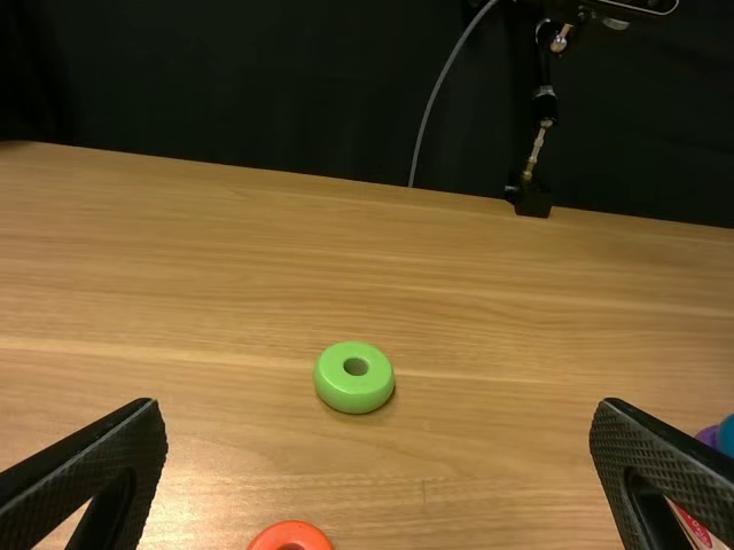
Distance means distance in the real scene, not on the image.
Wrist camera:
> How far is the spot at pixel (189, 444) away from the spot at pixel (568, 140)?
around 25.9 inches
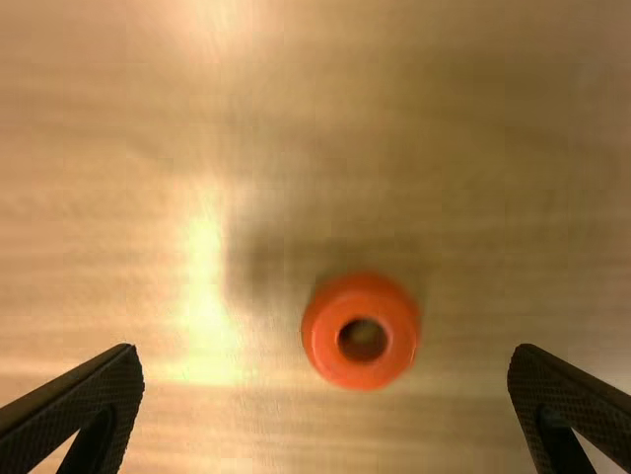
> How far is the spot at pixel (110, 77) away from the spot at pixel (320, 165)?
around 3.3 inches
